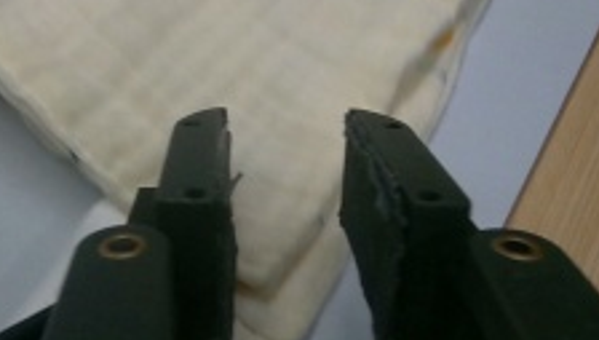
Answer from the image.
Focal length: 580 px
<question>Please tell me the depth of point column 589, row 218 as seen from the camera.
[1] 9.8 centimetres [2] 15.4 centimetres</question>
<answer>[2]</answer>
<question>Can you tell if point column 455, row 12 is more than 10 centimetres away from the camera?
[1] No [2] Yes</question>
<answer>[2]</answer>
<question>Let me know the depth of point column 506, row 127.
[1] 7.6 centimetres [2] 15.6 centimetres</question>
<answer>[2]</answer>
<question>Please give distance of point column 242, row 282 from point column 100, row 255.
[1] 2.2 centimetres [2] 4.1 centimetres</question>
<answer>[2]</answer>
